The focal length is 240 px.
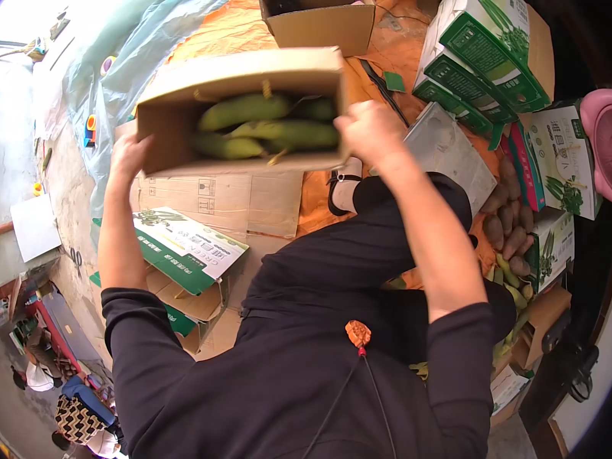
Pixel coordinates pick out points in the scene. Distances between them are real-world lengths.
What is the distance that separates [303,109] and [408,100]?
1.298 feet

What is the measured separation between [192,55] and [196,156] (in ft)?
1.627

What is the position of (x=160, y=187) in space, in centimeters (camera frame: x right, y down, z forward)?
(-52.5, -15.2, 72.4)

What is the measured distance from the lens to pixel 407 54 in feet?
1.876

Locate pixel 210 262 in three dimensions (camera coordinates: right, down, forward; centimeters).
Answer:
(-23.3, 8.1, 54.2)

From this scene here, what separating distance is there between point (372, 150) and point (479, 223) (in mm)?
714

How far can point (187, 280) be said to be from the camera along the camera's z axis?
16.61 inches

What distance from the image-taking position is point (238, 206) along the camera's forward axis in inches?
28.72

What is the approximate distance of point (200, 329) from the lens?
1.781 feet

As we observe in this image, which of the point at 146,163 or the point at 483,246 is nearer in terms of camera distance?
the point at 146,163

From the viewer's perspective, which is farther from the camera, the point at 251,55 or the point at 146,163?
the point at 251,55

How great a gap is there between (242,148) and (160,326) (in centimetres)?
37.3

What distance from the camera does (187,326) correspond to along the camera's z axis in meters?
0.495

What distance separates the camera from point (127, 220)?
0.916ft

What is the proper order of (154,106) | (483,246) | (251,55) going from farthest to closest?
(483,246), (251,55), (154,106)

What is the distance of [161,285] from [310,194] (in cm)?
51.8

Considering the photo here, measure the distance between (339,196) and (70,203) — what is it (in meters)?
1.400

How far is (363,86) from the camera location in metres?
0.612

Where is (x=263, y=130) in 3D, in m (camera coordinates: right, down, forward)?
(-0.082, -0.199, 0.437)

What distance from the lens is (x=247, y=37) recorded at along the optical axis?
0.582 meters

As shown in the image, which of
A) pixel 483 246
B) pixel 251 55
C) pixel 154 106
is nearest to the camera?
pixel 154 106

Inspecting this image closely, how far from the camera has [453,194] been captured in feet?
0.977
